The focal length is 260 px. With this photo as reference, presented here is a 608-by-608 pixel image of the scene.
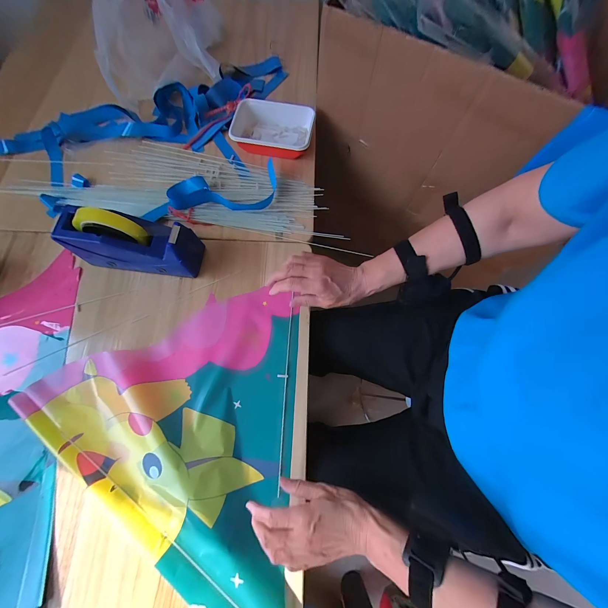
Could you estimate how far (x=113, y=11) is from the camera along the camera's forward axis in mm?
522

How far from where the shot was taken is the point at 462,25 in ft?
1.12

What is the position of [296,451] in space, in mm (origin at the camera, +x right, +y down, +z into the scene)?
(-12, 235, 422)

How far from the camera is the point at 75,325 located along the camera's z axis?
463 millimetres

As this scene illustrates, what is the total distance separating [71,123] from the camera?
571mm

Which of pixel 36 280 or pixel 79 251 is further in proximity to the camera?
pixel 36 280

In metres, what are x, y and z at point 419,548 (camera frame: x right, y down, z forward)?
(0.116, 0.245, 0.265)

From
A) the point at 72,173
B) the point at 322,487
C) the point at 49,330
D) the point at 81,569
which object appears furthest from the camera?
the point at 72,173

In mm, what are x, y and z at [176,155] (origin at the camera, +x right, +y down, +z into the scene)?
(-278, -323, 576)

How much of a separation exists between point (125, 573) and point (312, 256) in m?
0.53

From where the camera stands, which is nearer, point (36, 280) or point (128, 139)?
point (36, 280)

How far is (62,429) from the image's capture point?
0.41m

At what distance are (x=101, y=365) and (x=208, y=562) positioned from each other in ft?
1.08

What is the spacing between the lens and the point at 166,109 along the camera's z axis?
604 mm

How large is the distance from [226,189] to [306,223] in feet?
0.60

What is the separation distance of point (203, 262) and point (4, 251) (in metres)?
0.38

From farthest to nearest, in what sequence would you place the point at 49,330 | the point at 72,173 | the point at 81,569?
1. the point at 72,173
2. the point at 49,330
3. the point at 81,569

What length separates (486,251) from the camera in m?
0.34

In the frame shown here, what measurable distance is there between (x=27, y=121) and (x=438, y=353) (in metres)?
1.47

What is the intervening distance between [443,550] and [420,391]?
20.8 cm

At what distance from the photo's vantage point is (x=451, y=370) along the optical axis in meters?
0.37

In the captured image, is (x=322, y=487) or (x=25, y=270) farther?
(x=25, y=270)

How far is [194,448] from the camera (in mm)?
396
